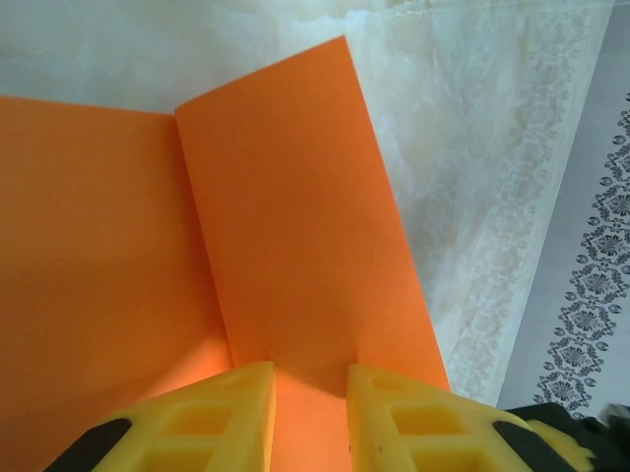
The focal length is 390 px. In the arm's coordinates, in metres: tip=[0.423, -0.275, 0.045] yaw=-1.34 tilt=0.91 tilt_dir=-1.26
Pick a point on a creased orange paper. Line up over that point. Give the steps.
Creased orange paper: at (295, 226)
Spot straight below the gripper: (311, 380)
Error right in the picture ≈ 0.002 m
Error up in the picture ≈ 0.038 m
Picture right, in the arm's axes = (cos(yaw), sin(yaw)) = (cos(-1.34), sin(-1.34)) = (0.229, -0.973)
Picture up, in the arm's axes = (-sin(yaw), cos(yaw)) = (0.973, 0.229)
Move = error right × picture right + error up × picture up = 0.002 × (0.229, -0.973) + 0.038 × (0.973, 0.229) = (0.037, 0.007) m
Target = tip + move = (0.423, -0.275) + (0.037, 0.007) = (0.460, -0.268) m
Length of the move = √(0.037² + 0.007²) = 0.038 m
Lined up before the move (within 0.02 m)? 0.038 ≥ 0.02, so no
